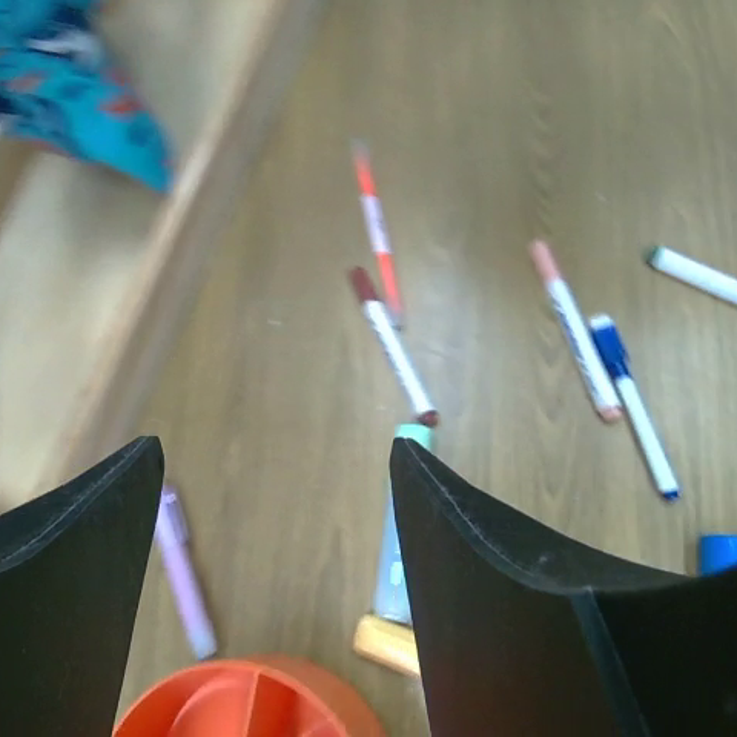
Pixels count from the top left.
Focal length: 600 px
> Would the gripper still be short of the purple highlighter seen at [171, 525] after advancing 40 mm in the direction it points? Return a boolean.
True
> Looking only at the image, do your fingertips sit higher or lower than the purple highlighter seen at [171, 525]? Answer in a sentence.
The fingertips are higher in the image.
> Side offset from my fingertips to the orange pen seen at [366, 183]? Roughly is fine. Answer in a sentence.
My estimate is 56 mm to the right.
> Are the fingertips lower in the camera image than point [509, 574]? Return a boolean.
False.
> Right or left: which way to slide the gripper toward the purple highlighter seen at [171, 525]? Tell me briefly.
Confirmed: left.
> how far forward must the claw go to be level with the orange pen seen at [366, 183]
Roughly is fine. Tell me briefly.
Roughly 316 mm ahead of the tips.
